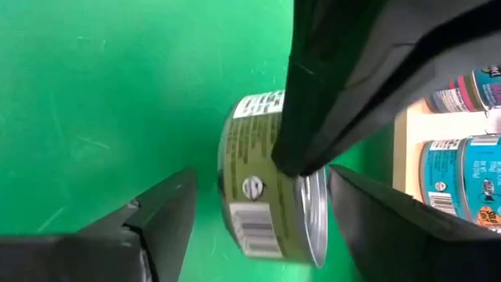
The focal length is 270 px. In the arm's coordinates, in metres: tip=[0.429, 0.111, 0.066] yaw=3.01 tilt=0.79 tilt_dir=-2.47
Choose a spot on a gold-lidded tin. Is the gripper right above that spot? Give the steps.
Gold-lidded tin: at (275, 211)
Where the gripper would land: (260, 178)
Offset right in the picture ≈ 0.007 m
Offset up in the picture ≈ -0.013 m
Picture right, in the arm's axes = (cos(yaw), sin(yaw)) = (cos(3.01), sin(3.01)) = (-0.991, 0.131)
Picture up, in the arm's axes = (-sin(yaw), cos(yaw)) = (-0.131, -0.991)
Move = offset right · picture right + offset up · picture up = 0.007 · (-0.991, 0.131) + (-0.013) · (-0.131, -0.991) = (-0.005, 0.014) m
Goal = tip + move = (0.429, 0.111) + (-0.005, 0.014) = (0.424, 0.125) m
Length of the move = √((-0.005)² + 0.014²) = 0.015 m
Lined up (within 0.02 m)? 0.015 < 0.02, so yes
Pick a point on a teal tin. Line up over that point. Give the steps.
Teal tin: at (440, 157)
Where the gripper would land: (260, 178)
Offset right in the picture ≈ 0.233 m
Offset up in the picture ≈ 0.021 m
Picture right, in the arm's axes = (cos(yaw), sin(yaw)) = (cos(3.01), sin(3.01)) = (-0.991, 0.131)
Picture up, in the arm's axes = (-sin(yaw), cos(yaw)) = (-0.131, -0.991)
Move = offset right · picture right + offset up · picture up = 0.233 · (-0.991, 0.131) + 0.021 · (-0.131, -0.991) = (-0.234, 0.010) m
Goal = tip + move = (0.429, 0.111) + (-0.234, 0.010) = (0.195, 0.121) m
Length of the move = √((-0.234)² + 0.010²) = 0.234 m
Lined up before the move (within 0.02 m)? 0.234 ≥ 0.02, so no
